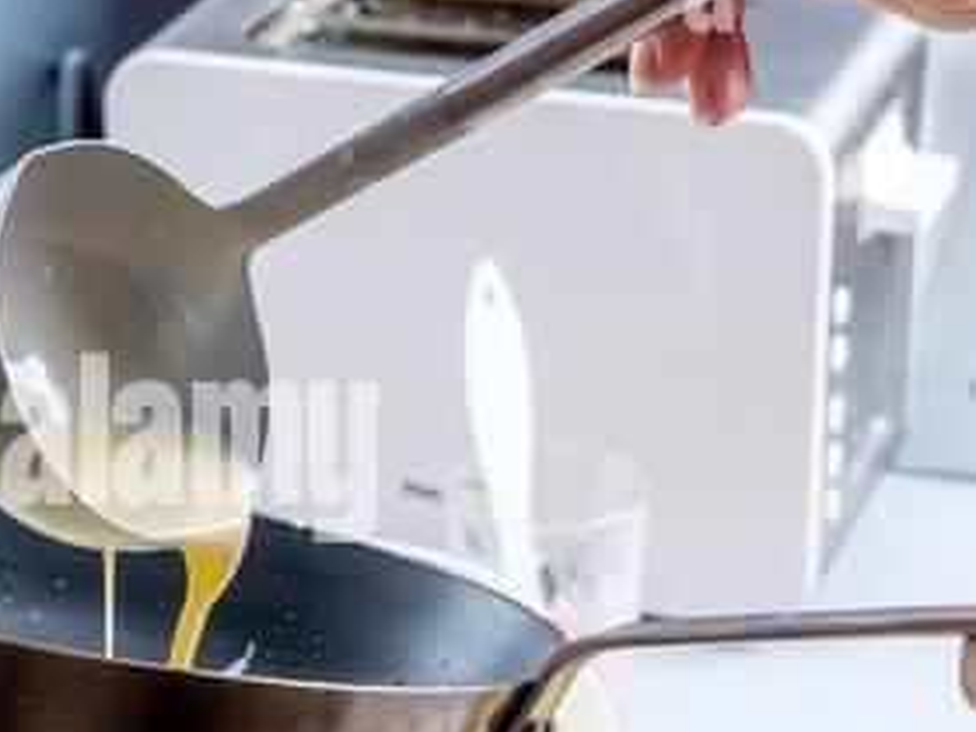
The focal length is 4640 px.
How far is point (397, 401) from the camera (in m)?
1.520
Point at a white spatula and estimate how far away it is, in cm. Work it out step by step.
Location: (501, 422)
Endpoints: (484, 260), (522, 600)
Apparent size = √((522 - 484)² + (600 - 260)²) = 342 px
Actual size ≈ 10.6 cm
Distance from the camera = focal length × actual size / apparent size = 4640 × 10.6 / 342 = 143.8 cm
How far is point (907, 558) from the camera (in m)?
1.567
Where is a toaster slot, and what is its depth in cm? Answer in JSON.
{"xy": [418, 8], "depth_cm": 160.4}
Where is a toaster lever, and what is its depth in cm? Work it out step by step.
Location: (900, 183)
Endpoints: (886, 117), (911, 236)
Apparent size = √((911 - 886)² + (236 - 117)²) = 122 px
Actual size ≈ 3.9 cm
Distance from the camera = focal length × actual size / apparent size = 4640 × 3.9 / 122 = 148.3 cm
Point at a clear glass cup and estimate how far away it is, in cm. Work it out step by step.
Location: (564, 534)
Endpoints: (449, 478), (641, 569)
Apparent size = √((641 - 449)² + (569 - 478)²) = 212 px
Actual size ≈ 6.6 cm
Distance from the camera = focal length × actual size / apparent size = 4640 × 6.6 / 212 = 144.5 cm
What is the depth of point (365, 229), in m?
1.495
